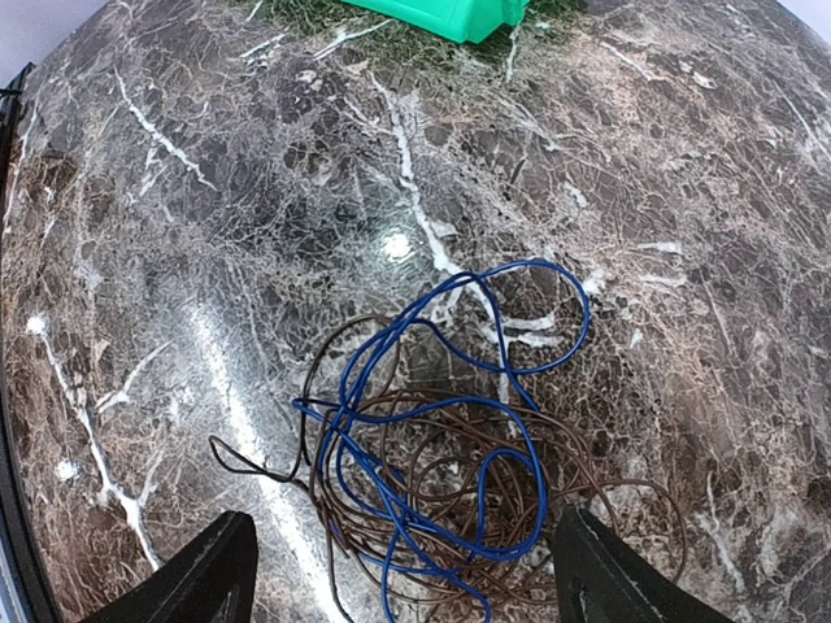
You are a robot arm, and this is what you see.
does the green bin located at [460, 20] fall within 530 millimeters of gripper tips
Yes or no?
yes
